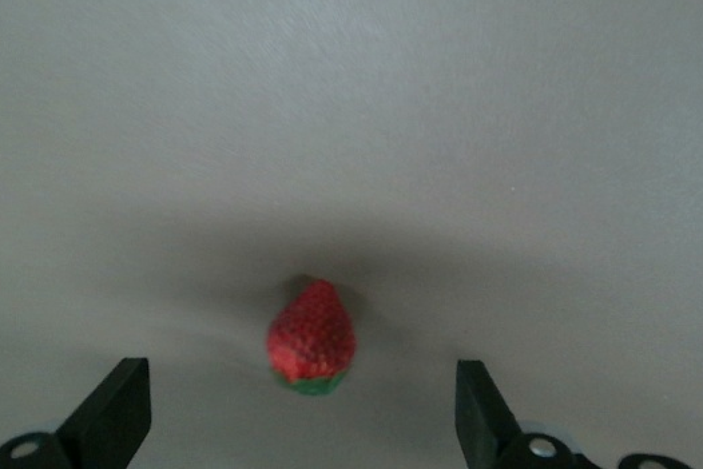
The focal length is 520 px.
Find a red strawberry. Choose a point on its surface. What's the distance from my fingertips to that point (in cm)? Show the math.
Where the fingertips would meet: at (304, 371), depth ~ 16.4 cm
Red strawberry: at (310, 336), depth ~ 17.5 cm
Forward = object depth - fingertip depth = 17.5 - 16.4 = 1.1 cm
Right of the fingertips ~ 0.1 cm
Down from the fingertips ~ -0.8 cm
Distance = sqrt(forward**2 + right**2 + down**2) = sqrt(1.1**2 + 0.1**2 + (-0.8)**2) = 1.4 cm
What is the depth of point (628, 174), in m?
0.197
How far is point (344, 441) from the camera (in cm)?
20.3
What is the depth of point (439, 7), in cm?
19.1
